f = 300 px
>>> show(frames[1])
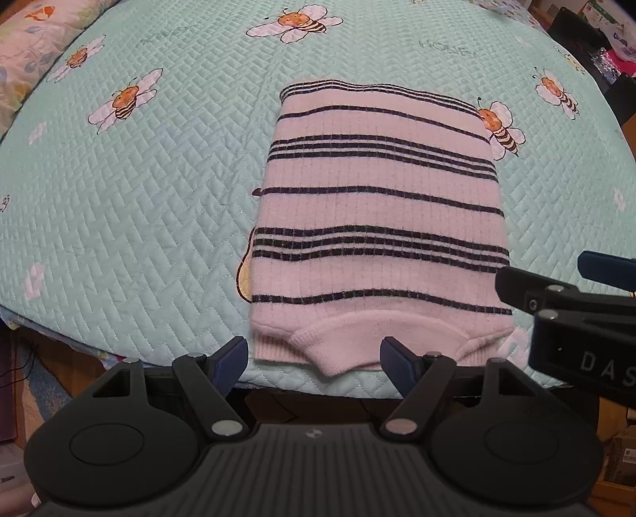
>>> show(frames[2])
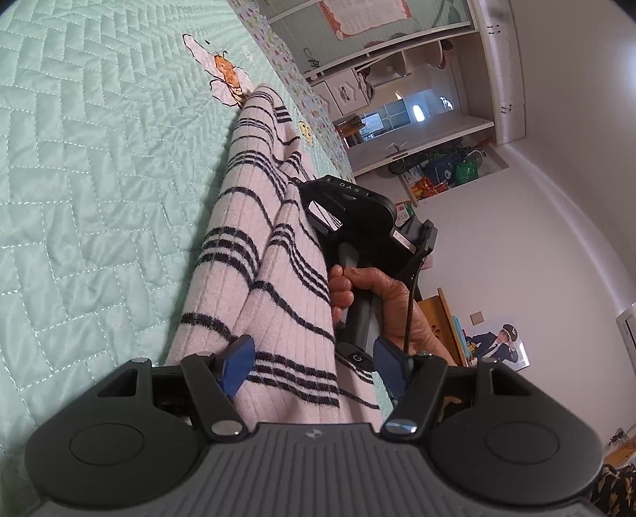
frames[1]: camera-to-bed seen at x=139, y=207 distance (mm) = 283
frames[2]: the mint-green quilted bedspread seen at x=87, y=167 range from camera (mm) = 97
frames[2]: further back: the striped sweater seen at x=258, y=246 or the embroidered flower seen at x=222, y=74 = embroidered flower
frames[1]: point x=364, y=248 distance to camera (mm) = 230
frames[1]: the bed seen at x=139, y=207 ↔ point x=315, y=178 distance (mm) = 198
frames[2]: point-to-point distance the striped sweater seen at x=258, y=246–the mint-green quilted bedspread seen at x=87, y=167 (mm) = 110
